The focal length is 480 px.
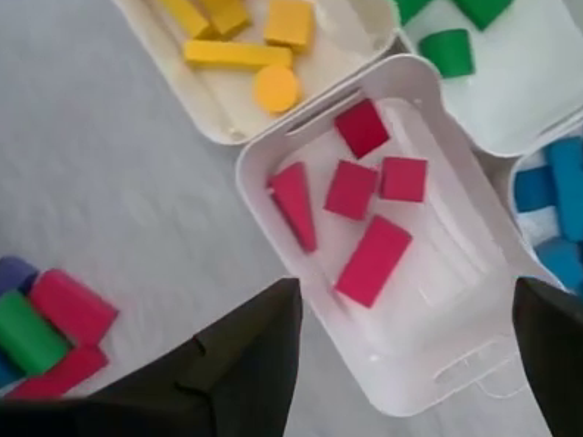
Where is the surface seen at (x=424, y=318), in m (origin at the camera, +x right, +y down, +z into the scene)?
(0.103, 0.077, 0.358)

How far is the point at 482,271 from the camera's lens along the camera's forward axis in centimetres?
35.0

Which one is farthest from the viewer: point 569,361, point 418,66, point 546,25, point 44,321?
point 44,321

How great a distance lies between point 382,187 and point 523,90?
131mm

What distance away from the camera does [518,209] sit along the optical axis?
334 mm

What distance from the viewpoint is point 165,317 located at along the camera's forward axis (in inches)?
15.34

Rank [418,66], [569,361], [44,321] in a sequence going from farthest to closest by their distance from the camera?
1. [44,321]
2. [418,66]
3. [569,361]

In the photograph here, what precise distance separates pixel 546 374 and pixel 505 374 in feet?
1.02

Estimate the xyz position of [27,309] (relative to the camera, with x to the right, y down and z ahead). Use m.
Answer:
(-0.190, 0.067, 0.376)

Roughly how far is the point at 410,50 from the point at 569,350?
262mm

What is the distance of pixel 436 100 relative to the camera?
303mm

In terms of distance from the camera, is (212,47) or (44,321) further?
(44,321)

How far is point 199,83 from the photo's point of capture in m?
0.36

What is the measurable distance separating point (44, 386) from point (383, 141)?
1.031 feet

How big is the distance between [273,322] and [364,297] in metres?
0.26

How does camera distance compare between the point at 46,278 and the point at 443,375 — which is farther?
the point at 46,278

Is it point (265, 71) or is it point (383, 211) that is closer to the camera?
point (265, 71)

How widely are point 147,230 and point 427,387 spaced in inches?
9.39

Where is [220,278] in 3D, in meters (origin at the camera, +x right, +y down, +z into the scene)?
(-0.054, 0.047, 0.382)

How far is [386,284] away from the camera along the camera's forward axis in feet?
1.18

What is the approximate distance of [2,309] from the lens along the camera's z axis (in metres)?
0.36

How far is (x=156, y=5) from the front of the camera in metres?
0.37

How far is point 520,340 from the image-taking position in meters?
0.09
